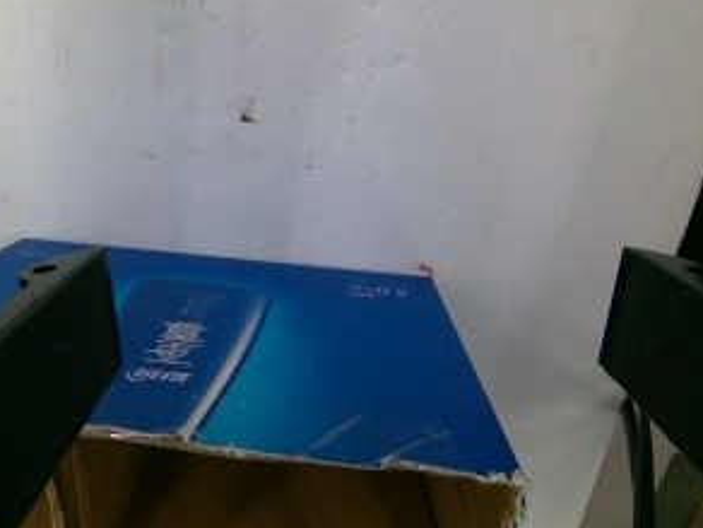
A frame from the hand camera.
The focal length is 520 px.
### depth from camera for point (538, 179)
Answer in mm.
301 millimetres

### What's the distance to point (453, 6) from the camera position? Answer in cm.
26.7 centimetres

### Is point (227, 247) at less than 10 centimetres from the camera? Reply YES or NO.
NO

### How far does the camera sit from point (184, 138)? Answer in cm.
28.0 centimetres

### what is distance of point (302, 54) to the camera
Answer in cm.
27.0 centimetres

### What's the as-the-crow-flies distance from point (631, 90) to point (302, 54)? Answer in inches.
6.9 inches

